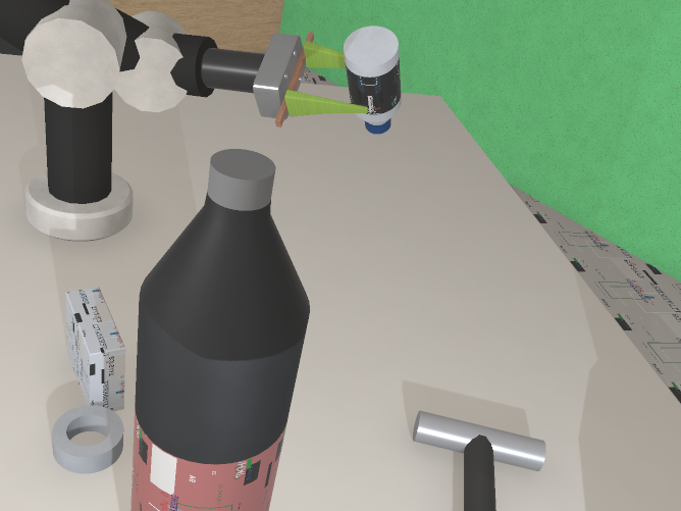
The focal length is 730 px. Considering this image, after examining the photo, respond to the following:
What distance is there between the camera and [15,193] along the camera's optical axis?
2.759 ft

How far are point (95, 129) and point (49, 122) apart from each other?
0.151 feet

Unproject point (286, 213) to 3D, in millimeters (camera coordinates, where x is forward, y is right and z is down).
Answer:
(916, -67, -52)

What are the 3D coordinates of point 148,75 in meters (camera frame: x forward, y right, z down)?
(0.818, -0.214, -0.200)

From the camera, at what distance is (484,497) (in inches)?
22.40

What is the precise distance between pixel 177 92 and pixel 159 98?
0.022 meters

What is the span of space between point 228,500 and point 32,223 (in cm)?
49.8

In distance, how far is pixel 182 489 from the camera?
0.397 m

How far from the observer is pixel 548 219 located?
9.009 ft

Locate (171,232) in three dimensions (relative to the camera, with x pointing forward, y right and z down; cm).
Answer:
(83.5, -19.3, -2.7)

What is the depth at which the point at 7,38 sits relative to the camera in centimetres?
68.4

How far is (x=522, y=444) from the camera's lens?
62.4cm

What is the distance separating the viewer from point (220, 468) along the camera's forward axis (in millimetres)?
389

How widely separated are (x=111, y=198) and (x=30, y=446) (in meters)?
0.325

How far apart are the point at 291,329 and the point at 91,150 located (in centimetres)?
48.1

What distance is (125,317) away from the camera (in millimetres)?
700

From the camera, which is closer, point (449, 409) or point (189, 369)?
point (189, 369)

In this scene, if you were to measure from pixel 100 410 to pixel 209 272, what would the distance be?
29.3 cm

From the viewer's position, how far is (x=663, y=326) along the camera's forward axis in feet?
7.514
